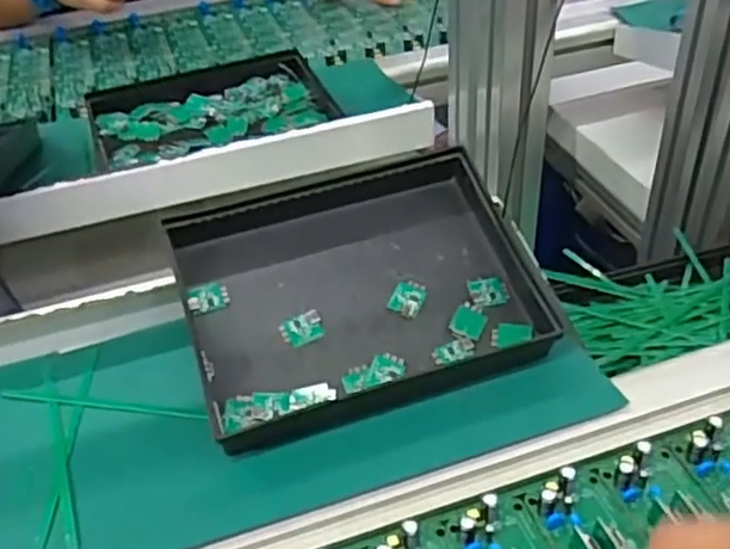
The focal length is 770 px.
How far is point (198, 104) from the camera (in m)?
0.755
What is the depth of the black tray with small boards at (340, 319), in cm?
52.3
